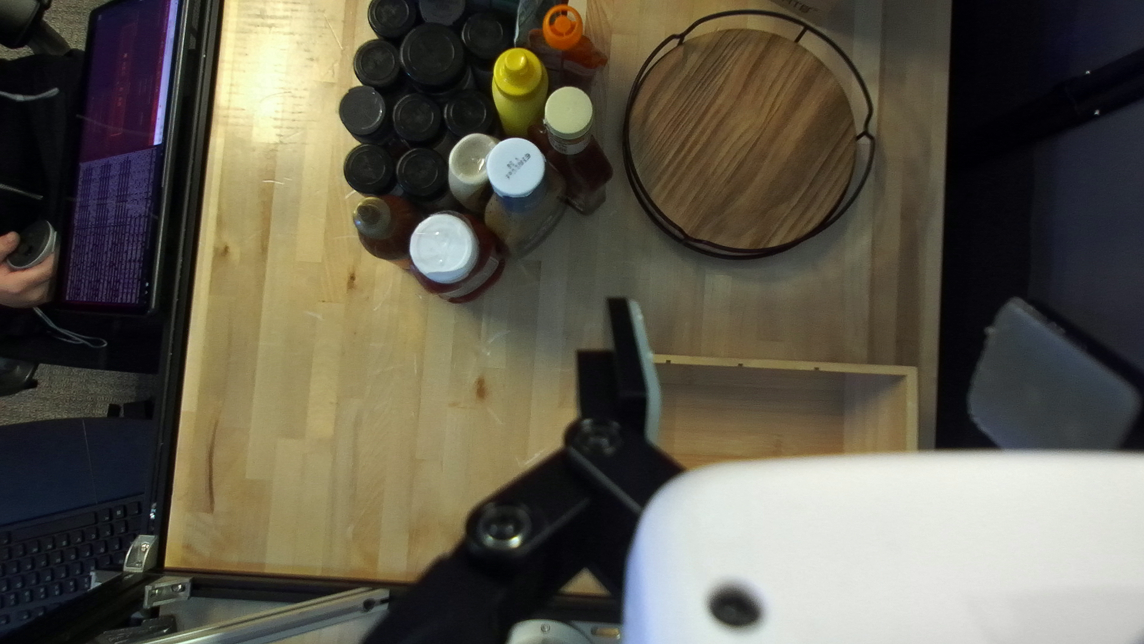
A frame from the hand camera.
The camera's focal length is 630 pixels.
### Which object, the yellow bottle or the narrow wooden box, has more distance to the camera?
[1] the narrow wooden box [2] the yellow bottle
[1]

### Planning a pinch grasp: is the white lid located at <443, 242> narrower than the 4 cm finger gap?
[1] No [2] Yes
[1]

